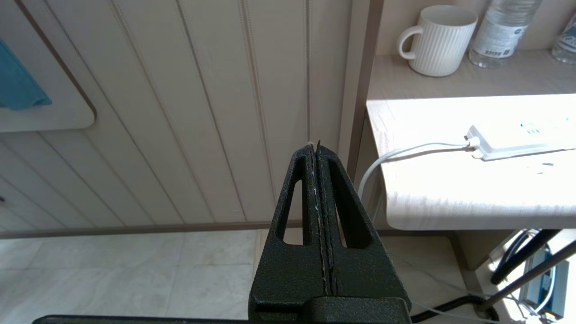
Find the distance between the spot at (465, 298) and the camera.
It's roughly 1076 millimeters from the lens.
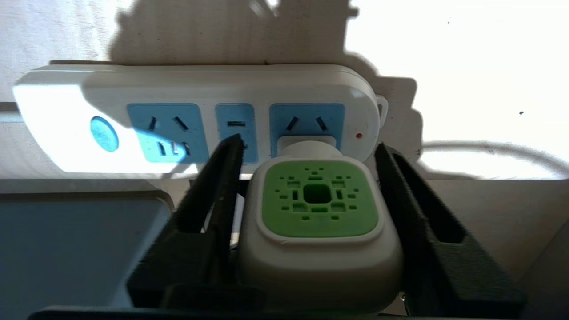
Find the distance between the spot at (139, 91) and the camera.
It's roughly 142 millimeters from the lens.
